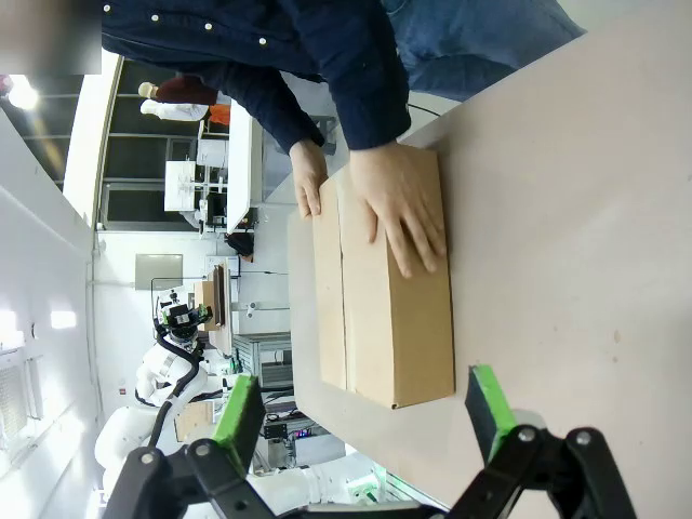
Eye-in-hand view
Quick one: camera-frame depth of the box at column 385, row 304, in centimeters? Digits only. 49.7
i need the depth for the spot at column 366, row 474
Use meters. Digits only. 0.945
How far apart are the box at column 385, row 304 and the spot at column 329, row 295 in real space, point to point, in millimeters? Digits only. 176
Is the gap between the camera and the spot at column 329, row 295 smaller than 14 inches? No.
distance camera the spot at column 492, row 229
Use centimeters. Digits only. 45.9
